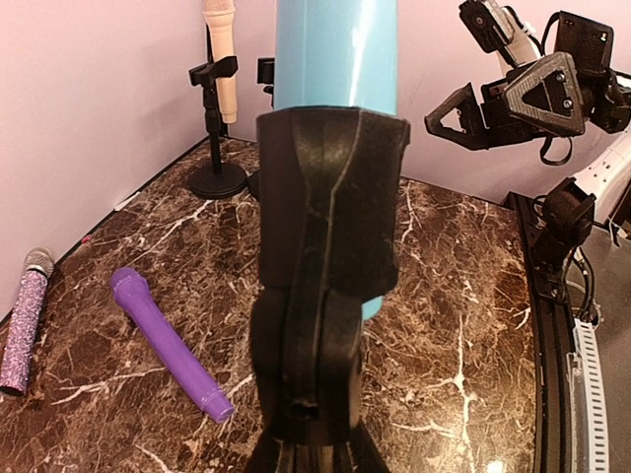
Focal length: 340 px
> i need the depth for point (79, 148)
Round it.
Approx. 45 cm
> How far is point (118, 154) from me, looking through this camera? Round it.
Approx. 54 cm
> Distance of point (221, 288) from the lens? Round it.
Approx. 43 cm
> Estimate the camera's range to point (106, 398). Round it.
Approx. 30 cm
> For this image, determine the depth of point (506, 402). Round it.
Approx. 32 cm
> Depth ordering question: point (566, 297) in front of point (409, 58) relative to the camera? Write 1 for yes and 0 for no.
1
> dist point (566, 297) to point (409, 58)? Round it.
Approx. 52 cm
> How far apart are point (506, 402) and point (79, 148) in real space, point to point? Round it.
Approx. 71 cm
